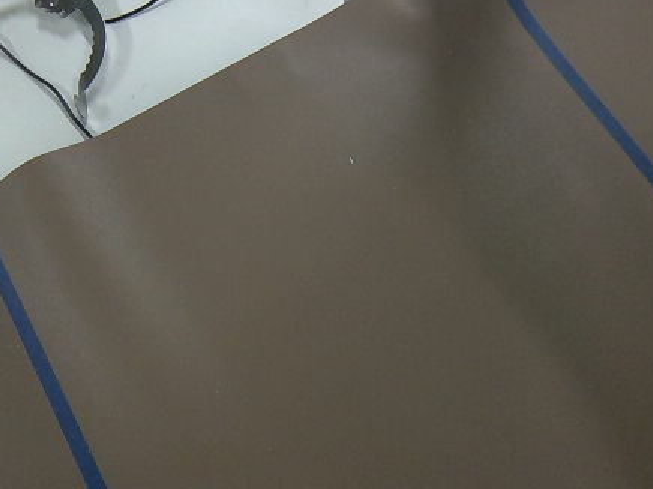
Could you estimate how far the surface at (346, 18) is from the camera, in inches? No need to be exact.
20
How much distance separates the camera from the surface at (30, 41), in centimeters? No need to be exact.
65
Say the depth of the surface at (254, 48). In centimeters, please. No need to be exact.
64
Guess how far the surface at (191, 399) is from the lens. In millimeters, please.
422
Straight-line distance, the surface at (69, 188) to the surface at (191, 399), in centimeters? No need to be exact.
17
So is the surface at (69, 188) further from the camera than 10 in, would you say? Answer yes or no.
yes
